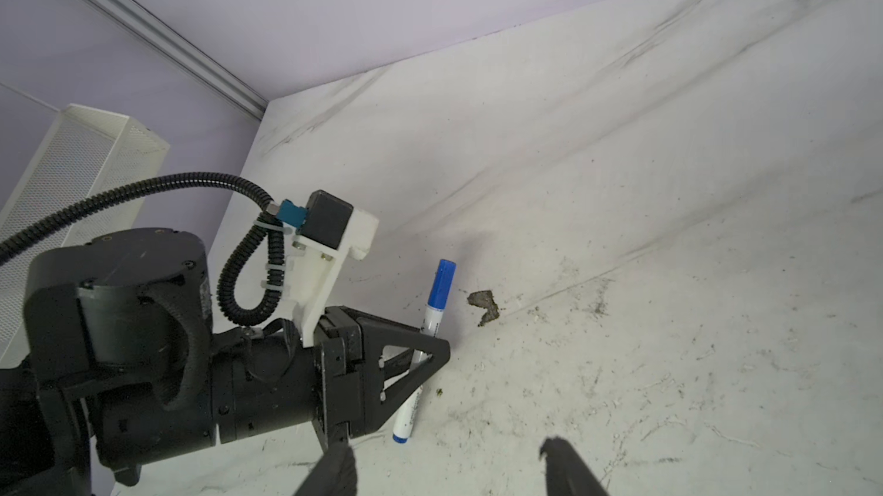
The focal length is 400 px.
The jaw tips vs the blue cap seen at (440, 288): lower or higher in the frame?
Lower.
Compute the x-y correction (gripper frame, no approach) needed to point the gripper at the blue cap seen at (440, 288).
Right 0.1 cm / down 8.3 cm.
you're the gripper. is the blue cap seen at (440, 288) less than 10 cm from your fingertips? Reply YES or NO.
NO.
